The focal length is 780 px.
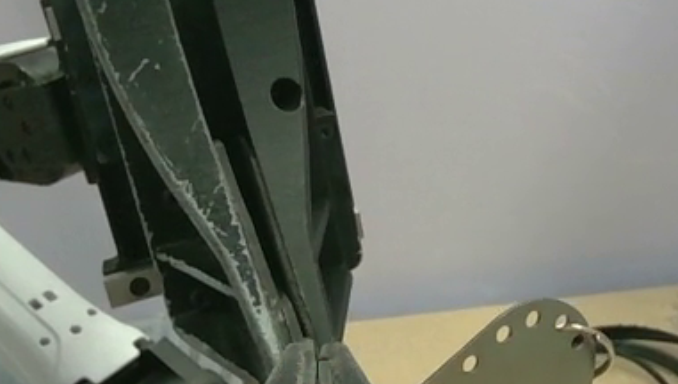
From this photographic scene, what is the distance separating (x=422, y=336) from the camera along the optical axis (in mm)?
705

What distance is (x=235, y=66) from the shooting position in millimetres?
189

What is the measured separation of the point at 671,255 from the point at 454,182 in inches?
9.50

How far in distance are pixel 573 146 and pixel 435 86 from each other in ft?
0.482

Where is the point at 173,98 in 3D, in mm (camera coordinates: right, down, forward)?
(-40, -23, 187)

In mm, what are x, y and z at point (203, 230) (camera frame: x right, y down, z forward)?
(-31, 9, 176)

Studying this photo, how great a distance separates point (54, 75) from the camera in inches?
12.44

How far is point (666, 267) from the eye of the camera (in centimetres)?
77.8

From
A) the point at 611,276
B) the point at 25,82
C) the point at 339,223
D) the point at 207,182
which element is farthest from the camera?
the point at 611,276

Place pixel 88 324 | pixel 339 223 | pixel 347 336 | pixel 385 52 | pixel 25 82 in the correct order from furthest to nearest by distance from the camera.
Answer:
pixel 347 336
pixel 385 52
pixel 88 324
pixel 25 82
pixel 339 223

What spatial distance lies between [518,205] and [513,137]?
0.225ft

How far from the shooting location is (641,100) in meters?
0.709

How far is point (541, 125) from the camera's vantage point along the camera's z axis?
709mm

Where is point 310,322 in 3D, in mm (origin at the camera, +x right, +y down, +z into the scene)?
(-6, 28, 165)

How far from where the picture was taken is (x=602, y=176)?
734mm

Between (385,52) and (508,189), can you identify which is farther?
(508,189)

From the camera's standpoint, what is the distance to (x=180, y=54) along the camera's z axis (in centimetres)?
19.1

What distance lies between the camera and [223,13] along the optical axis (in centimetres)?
19.1

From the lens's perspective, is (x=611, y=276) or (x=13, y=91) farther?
(x=611, y=276)

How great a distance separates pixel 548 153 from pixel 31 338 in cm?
48.1

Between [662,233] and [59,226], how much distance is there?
585 millimetres

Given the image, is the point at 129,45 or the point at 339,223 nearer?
the point at 129,45

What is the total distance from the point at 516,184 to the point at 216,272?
572mm
